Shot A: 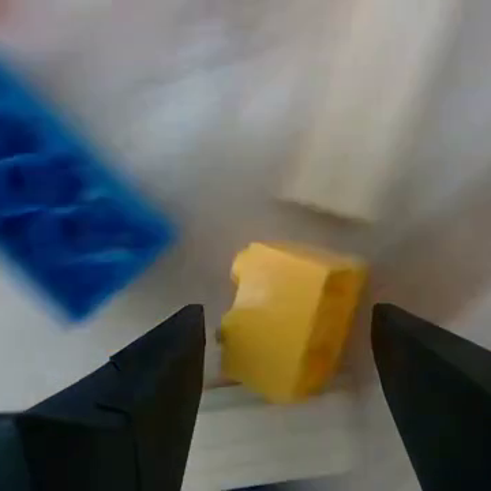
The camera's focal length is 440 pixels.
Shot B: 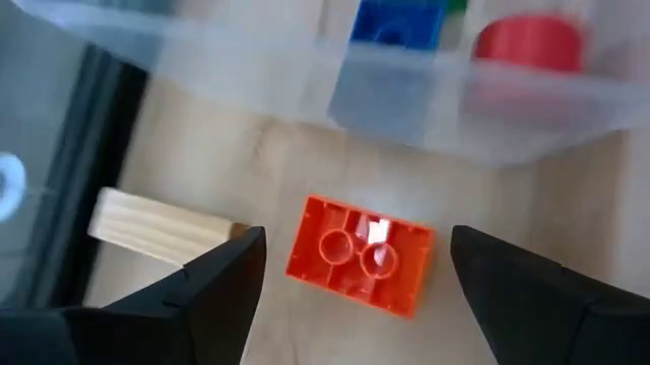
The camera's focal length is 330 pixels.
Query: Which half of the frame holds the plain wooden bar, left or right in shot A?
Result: right
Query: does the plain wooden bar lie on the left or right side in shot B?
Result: left
